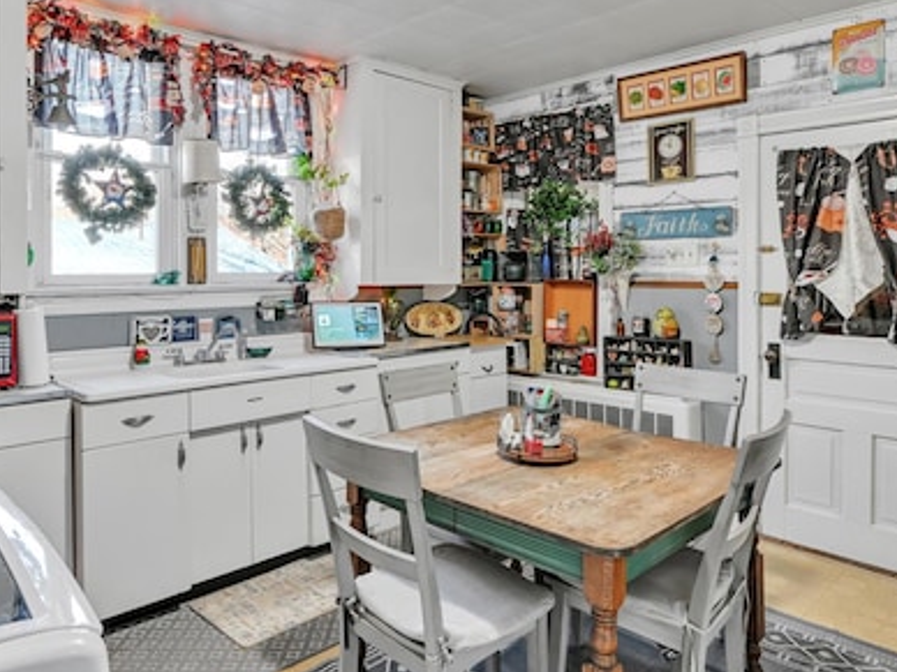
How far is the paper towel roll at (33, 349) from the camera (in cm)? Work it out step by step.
Opposite edges: (32, 302), (35, 387)
Actual span ≈ 32.0 cm
Span in pixels = sqrt((35 - 32)^2 + (387 - 302)^2) = 85 px
Focal length ≈ 700 px
Depth = focal length * actual span / span in pixels = 700 * 32.0 / 85 = 263.5 cm
